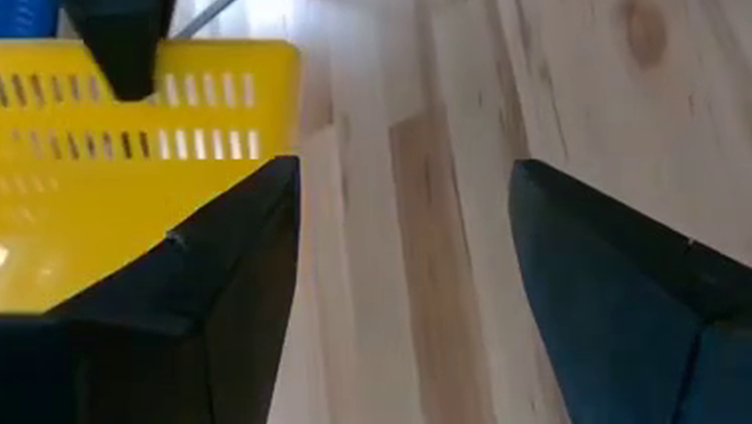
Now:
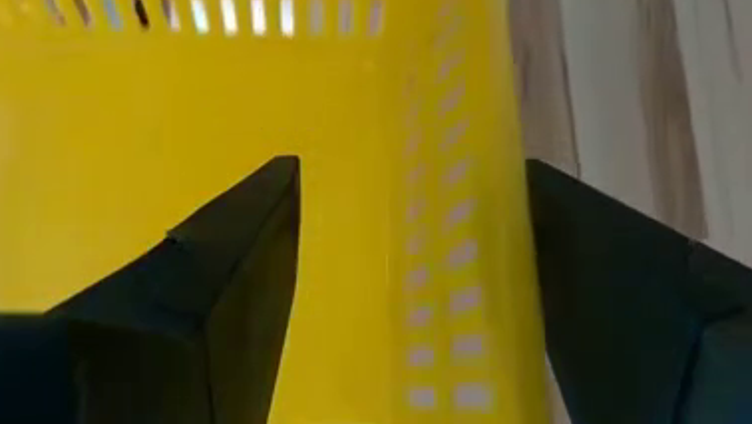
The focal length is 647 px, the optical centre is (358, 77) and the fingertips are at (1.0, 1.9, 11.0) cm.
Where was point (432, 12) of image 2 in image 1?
[289, 135]
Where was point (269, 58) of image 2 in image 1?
[190, 173]
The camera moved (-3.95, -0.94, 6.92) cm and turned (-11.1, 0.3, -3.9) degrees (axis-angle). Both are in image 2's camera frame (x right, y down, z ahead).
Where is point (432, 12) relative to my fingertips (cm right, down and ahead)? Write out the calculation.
Match in image 1: (289, 135)
Lens distortion: small
Without the rotation = (289, 135) rotated by (11.1, -0.3, 3.9) degrees = (286, 4)
Parallax in x = 286 - 432 = -146 px
Pixels from centre = 286 - 358 = -72 px
Depth = (focal length * move right - pixels from centre * move ahead) / parallax = (647 * (-3.95) - (-72) * 6.92) / (-146) = (-2555.65 - (-498.24)) / (-146) = -2057.41 / (-146) = 14.1 cm
Right of the camera = (x - centre x) * depth / focal length = (432 - 358) * 14.1 / 647 = 1.6 cm
Down from the camera = (y - centre y) * depth / focal length = (12 - 77) * 14.1 / 647 = -1.4 cm
From the fingertips = (right, down, depth) - fingertips = (1.6, -1.4, 14.1) - (1.0, 1.9, 11.0) = (0.6, -3.3, 3.1) cm
Between the fingers? no
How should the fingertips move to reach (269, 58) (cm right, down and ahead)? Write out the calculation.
Match in image 1: (190, 173)
Lens distortion: small
Without the rotation = (190, 173) rotated by (11.1, -0.3, 3.9) degrees = (186, 35)
Parallax in x = 186 - 269 = -83 px
Pixels from centre = 186 - 358 = -172 px
Depth = (focal length * move right - pixels from centre * move ahead) / parallax = (647 * (-3.95) - (-172) * 6.92) / (-83) = (-2555.65 - (-1190.24)) / (-83) = -1365.41 / (-83) = 16.5 cm
Right of the camera = (x - centre x) * depth / focal length = (269 - 358) * 16.5 / 647 = -2.3 cm
Down from the camera = (y - centre y) * depth / focal length = (58 - 77) * 16.5 / 647 = -0.5 cm
From the fingertips = (right, down, depth) - fingertips = (-2.3, -0.5, 16.5) - (1.0, 1.9, 11.0) = (-3.3, -2.4, 5.5) cm
Between the fingers? no
